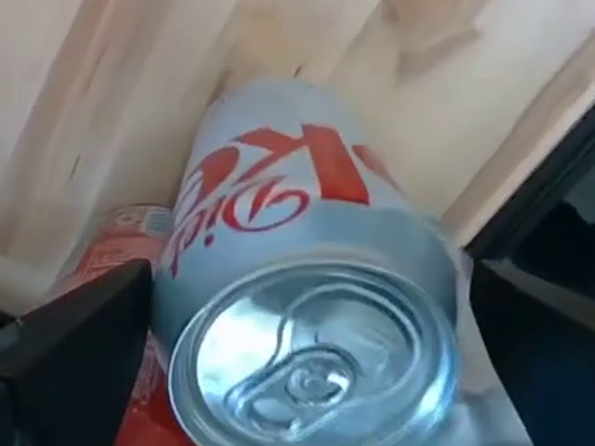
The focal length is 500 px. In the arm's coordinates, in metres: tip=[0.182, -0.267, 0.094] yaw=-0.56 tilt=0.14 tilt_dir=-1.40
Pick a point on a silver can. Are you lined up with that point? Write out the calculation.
Silver can: pixel (310, 295)
Where the gripper would land: (315, 280)
Gap right in the picture ≈ -0.004 m
Gap up in the picture ≈ 0.010 m (measured parallel to the ground, though from here the point appears below the landing spot)
Picture right, in the arm's axes = (cos(yaw), sin(yaw)) = (cos(-0.56), sin(-0.56)) = (0.847, -0.531)
Picture up, in the arm's axes = (-sin(yaw), cos(yaw)) = (0.531, 0.847)
Move = gap right * picture right + gap up * picture up = -0.004 * (0.847, -0.531) + 0.010 * (0.531, 0.847) = (0.002, 0.011) m
New position = tip + move = (0.182, -0.267) + (0.002, 0.011) = (0.184, -0.256) m
Length of the move = sqrt(0.002^2 + 0.011^2) = 0.011 m
Lined up (within 0.02 m)? 0.011 < 0.02, so yes
